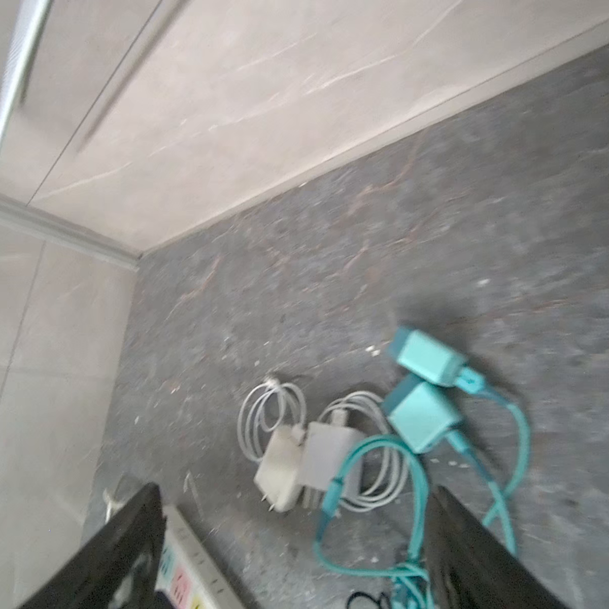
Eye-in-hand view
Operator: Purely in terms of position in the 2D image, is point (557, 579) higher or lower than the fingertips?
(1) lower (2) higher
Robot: 1
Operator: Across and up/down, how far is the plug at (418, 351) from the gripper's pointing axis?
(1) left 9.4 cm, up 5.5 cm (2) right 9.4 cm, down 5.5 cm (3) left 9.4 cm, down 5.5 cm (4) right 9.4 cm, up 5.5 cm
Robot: 2
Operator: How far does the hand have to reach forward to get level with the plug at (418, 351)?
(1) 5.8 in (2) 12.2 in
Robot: 1
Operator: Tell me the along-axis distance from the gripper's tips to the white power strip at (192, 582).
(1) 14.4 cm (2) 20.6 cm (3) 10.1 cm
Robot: 1
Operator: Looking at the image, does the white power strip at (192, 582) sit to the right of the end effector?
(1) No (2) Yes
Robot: 1
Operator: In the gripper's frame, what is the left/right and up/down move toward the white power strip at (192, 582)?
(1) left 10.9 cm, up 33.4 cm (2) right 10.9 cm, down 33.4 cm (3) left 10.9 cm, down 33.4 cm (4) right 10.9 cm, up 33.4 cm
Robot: 3
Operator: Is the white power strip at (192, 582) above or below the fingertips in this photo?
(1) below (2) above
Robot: 1
